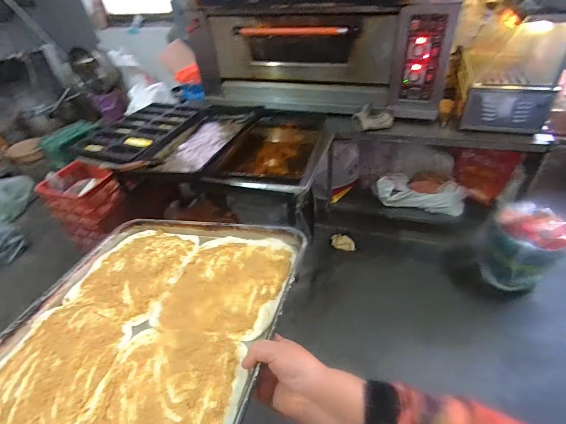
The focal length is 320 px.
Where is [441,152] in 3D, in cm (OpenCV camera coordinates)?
(100.9, -38.0, 198.5)

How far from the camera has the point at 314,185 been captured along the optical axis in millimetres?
1907

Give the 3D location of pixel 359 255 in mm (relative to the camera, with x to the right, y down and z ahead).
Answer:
(522, 296, 2137)

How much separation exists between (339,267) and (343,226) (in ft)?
1.430

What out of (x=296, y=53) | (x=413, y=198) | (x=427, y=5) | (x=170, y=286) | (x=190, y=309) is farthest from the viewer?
(x=413, y=198)

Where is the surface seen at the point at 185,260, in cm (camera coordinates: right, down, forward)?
(-17.0, 8.4, 56.2)

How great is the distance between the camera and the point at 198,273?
534 millimetres

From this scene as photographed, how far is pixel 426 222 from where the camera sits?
1903 millimetres

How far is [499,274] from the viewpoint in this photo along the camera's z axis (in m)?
1.561

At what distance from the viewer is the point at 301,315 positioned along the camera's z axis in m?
1.790

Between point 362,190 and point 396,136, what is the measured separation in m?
0.586

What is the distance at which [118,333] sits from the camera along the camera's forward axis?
46.8 cm

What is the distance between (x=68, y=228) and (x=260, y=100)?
1353 mm

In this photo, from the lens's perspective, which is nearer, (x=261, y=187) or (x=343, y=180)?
(x=261, y=187)

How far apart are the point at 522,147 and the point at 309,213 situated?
1.080m

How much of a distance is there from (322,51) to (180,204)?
1.340m

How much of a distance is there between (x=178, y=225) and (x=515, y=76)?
165.9 cm

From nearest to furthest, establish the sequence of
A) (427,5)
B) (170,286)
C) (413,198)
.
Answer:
(170,286) → (427,5) → (413,198)

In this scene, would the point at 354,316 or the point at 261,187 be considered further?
the point at 354,316

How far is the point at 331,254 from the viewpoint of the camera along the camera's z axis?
2019 mm

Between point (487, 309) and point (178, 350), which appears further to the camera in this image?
point (487, 309)

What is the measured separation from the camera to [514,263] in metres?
1.470

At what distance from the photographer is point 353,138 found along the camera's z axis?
5.950 ft
